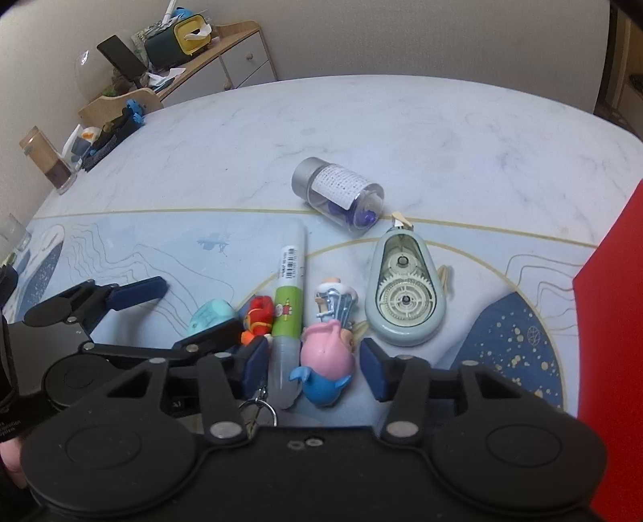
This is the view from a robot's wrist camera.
### Which of the surface at column 216, row 148 or the surface at column 512, row 180 is the shorter distance from the camera?
A: the surface at column 512, row 180 B: the surface at column 216, row 148
A

### So how far away from us is the surface at column 434, row 182 in this picture?
A: 9.5 in B: 18.1 in
A

### Need to know how much deeper the surface at column 150, row 215 is than the surface at column 186, row 304.
A: 3.2 in B: 2.3 in
A

### Which one's nearer, the surface at column 229, row 76 or the surface at column 275, row 458?
A: the surface at column 229, row 76 B: the surface at column 275, row 458
B

